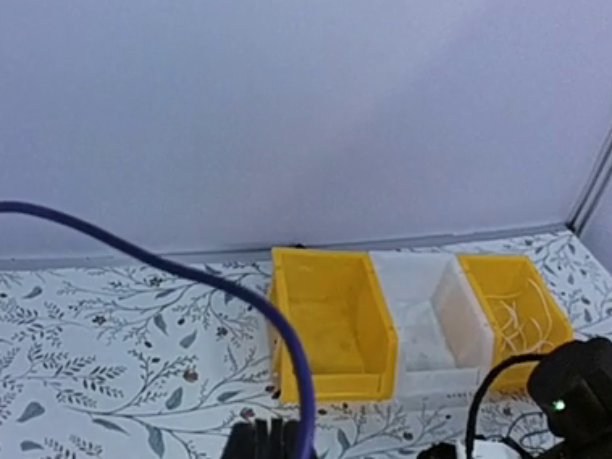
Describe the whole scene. Three open bins stand side by side on a white surface printed with leaves and branches, with a yellow bin on each side of a white one. The right bin holds some thin, pale strands, and a plain pale wall stands behind. A dark bluish-purple cable curves across the left side, and black equipment with a small green light is at the lower right.
which is nearer, the white bin at x=425, y=304 or the spot at pixel x=535, y=424 The spot at pixel x=535, y=424
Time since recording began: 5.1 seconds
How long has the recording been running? 5.1 seconds
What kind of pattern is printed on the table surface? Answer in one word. Floral
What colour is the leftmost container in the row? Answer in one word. Yellow
